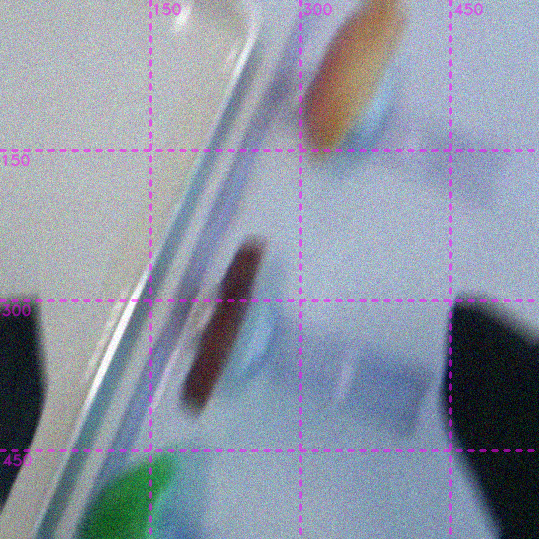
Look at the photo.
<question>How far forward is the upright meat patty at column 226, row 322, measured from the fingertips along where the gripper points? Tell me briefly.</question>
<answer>Around 0.156m to go.</answer>
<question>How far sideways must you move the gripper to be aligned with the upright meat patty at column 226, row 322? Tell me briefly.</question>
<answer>For the upright meat patty at column 226, row 322: 0.007m left.</answer>
